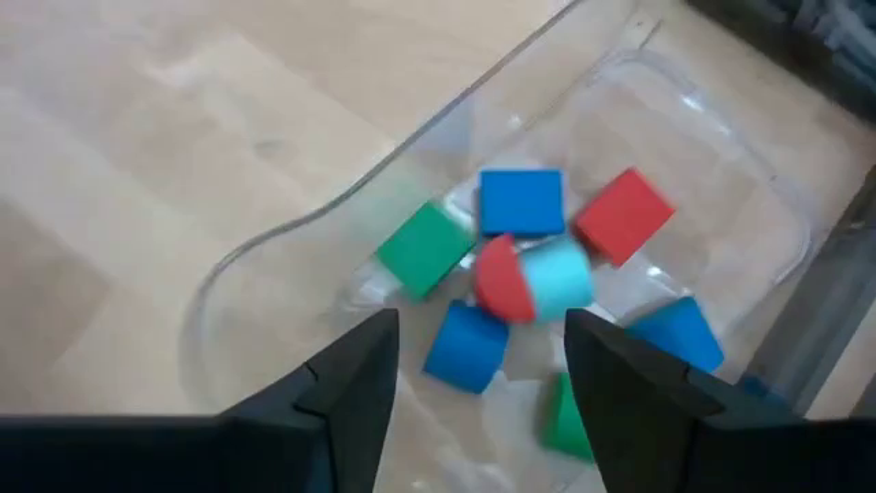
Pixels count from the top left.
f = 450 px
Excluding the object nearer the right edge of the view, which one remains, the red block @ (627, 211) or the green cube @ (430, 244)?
The green cube

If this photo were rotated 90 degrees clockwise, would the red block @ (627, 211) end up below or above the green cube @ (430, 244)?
Below

